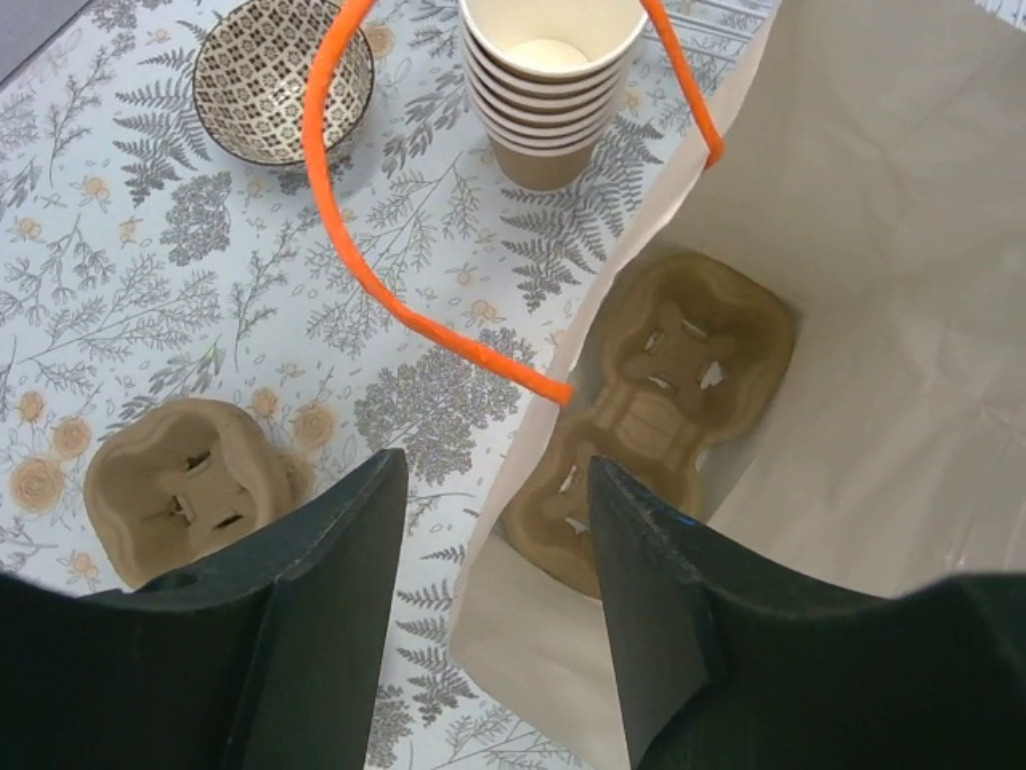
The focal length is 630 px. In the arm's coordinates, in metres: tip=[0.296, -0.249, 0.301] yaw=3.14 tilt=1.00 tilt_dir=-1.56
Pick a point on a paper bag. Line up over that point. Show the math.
Paper bag: pixel (863, 193)
Where the gripper would land: (512, 469)
Gap right in the image ≈ 0.138 m
Gap up in the image ≈ 0.104 m
Image right, in the arm's axes = (cos(yaw), sin(yaw)) = (cos(3.14), sin(3.14)) = (-1.000, 0.002)
Image up, in the arm's axes = (-sin(yaw), cos(yaw)) = (-0.002, -1.000)
Move = gap right × image right + gap up × image up = 0.138 × (-1.000, 0.002) + 0.104 × (-0.002, -1.000) = (-0.138, -0.104) m
New position = tip + move = (0.296, -0.249) + (-0.138, -0.104) = (0.158, -0.353) m
Distance to move = √((-0.138)² + (-0.104)²) = 0.173 m
Lined up already (within 0.02 m)? 0.173 ≥ 0.02, so no
